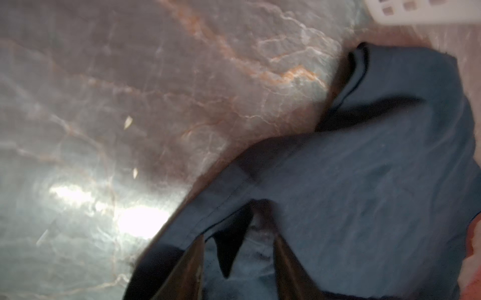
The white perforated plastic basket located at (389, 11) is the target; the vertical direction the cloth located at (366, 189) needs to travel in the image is up.
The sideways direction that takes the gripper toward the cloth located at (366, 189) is right.
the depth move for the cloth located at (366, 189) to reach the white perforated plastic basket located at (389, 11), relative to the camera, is closer
